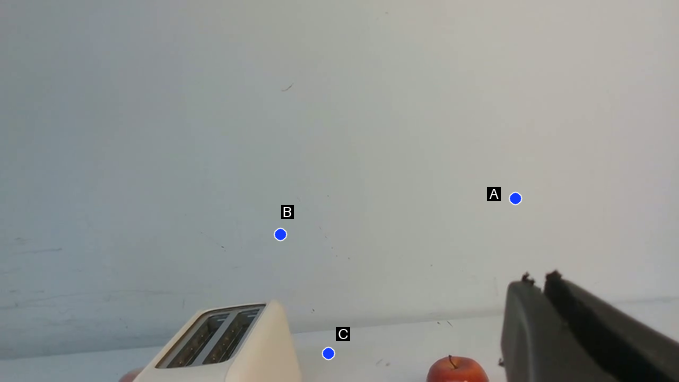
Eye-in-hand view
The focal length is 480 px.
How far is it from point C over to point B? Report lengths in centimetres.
22.2
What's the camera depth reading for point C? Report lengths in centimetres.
83.1
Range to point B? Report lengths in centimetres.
86.0
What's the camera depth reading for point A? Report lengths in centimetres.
79.3
